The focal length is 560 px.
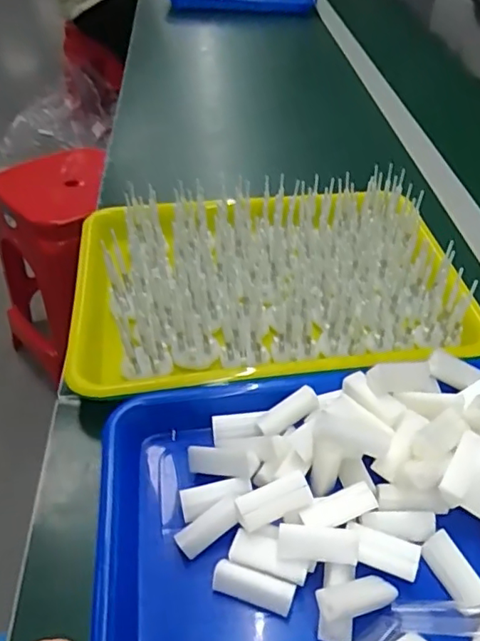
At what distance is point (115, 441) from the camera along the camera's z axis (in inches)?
15.03

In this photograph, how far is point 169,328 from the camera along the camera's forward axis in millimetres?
456

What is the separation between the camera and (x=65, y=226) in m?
1.04

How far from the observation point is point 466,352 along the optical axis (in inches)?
16.85

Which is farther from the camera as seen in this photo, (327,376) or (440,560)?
(327,376)

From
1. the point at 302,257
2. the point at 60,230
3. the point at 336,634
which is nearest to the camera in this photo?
the point at 336,634

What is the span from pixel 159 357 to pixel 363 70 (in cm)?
110.5

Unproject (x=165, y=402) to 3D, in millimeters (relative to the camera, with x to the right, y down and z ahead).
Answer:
(-52, 59, 399)

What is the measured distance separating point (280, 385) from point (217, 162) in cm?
101.6

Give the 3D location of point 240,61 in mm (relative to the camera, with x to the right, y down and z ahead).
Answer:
(3, -486, 1086)

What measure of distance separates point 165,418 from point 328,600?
0.17 meters

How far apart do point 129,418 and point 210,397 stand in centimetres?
5.8

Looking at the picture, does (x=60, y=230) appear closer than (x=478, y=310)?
No

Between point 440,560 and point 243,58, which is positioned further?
point 243,58

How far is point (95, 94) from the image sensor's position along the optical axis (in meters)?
1.77

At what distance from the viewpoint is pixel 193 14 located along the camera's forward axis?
1.13 meters

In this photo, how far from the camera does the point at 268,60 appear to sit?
3.684 feet

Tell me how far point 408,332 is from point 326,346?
0.220 ft

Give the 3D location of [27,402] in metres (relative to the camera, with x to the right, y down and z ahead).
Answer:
(-0.600, 0.236, 1.622)

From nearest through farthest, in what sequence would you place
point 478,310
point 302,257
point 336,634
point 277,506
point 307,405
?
1. point 336,634
2. point 277,506
3. point 307,405
4. point 478,310
5. point 302,257

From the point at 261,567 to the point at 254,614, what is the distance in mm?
25

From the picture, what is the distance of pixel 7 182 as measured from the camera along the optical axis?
1.19 metres

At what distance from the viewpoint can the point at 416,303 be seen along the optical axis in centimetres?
46.4
